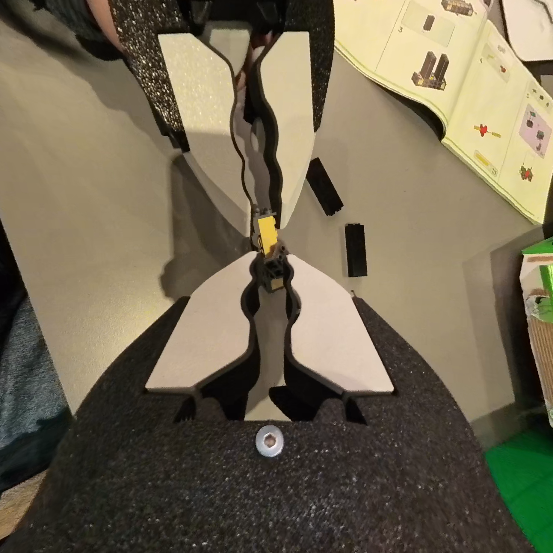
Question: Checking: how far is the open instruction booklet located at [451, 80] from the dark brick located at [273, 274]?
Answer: 0.289 m

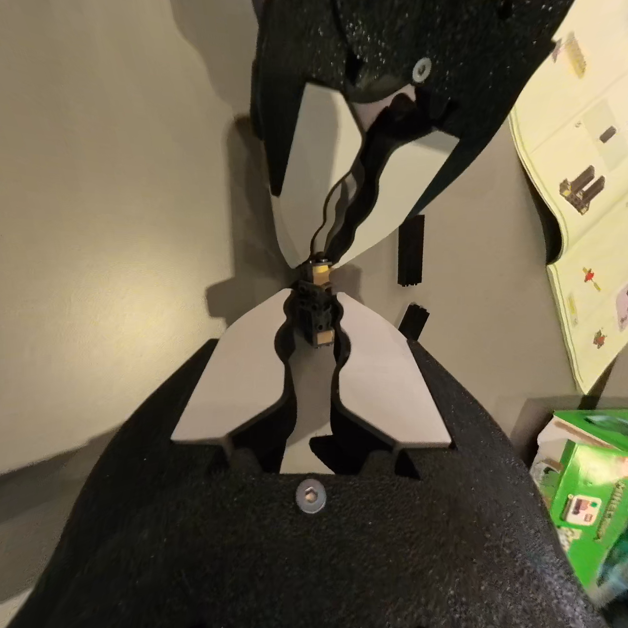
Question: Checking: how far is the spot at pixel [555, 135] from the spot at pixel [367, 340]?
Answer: 0.267 m

